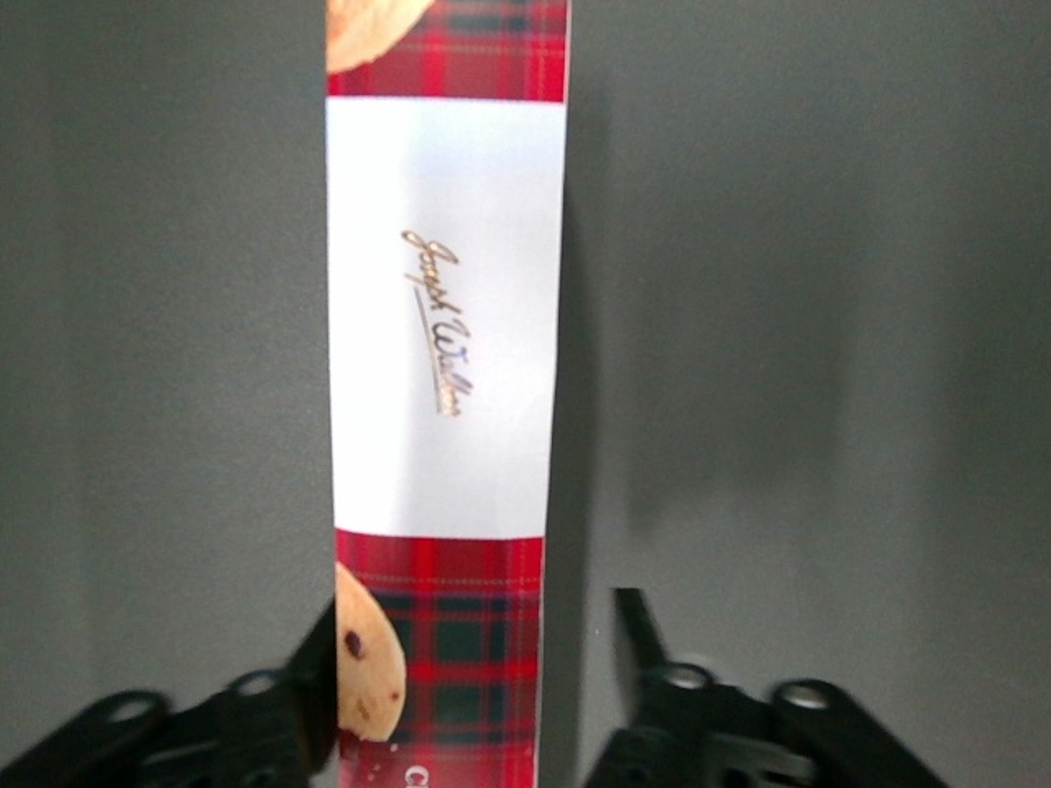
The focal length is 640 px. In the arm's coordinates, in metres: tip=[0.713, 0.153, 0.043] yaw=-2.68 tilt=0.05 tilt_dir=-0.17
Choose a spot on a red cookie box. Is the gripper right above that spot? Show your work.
Red cookie box: pixel (440, 376)
Going straight down, the gripper lands at: (483, 606)
Offset right in the picture ≈ -0.001 m
Offset up in the picture ≈ 0.064 m
Picture right, in the arm's axes = (cos(yaw), sin(yaw)) = (cos(-2.68), sin(-2.68)) = (-0.895, -0.445)
Picture up, in the arm's axes = (-sin(yaw), cos(yaw)) = (0.445, -0.895)
Move = offset right · picture right + offset up · picture up = -0.001 · (-0.895, -0.445) + 0.064 · (0.445, -0.895) = (0.029, -0.057) m
New position = tip + move = (0.713, 0.153) + (0.029, -0.057) = (0.742, 0.096) m
Distance to move = √(0.029² + (-0.057)²) = 0.064 m
Lined up (within 0.02 m)? 0.064 ≥ 0.02, so no
